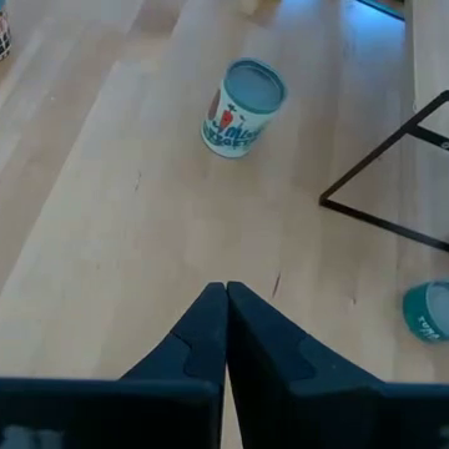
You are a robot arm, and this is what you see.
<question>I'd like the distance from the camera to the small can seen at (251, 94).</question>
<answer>0.393 metres</answer>
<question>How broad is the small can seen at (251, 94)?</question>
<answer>0.058 metres</answer>
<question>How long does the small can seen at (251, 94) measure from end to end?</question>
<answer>0.102 metres</answer>
